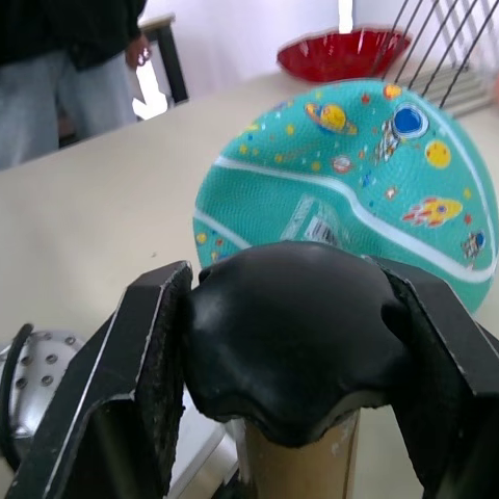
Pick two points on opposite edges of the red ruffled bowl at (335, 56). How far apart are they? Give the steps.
Real size ≈ 22.7 cm
Opposite edges: (280, 63), (408, 47)
Size in the image = √((408 - 280)² + (63 - 47)²) = 129 px
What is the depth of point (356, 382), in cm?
6.0
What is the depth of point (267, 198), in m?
0.227
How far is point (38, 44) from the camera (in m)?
0.872
